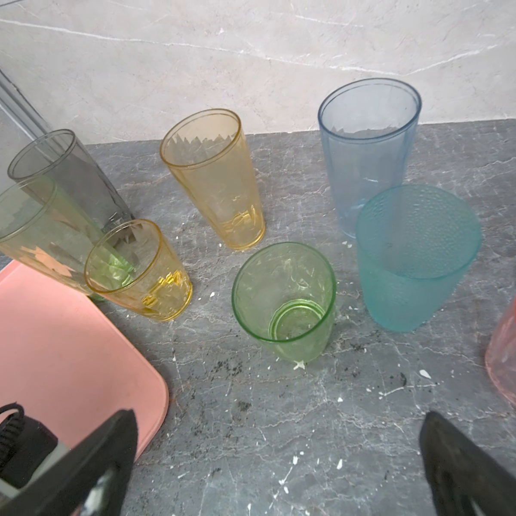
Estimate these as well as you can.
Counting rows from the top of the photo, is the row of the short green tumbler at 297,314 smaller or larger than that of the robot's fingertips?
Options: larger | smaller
smaller
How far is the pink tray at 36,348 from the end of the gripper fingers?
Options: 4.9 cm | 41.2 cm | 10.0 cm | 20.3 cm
41.2 cm
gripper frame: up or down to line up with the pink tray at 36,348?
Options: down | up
down
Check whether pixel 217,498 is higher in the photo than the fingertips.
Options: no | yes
no
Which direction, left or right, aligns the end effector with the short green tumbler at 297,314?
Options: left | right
right
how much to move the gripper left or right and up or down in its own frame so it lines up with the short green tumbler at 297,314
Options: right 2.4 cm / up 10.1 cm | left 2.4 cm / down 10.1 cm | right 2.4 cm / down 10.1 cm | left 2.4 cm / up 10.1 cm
right 2.4 cm / down 10.1 cm
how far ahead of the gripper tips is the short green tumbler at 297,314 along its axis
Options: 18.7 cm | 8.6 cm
18.7 cm
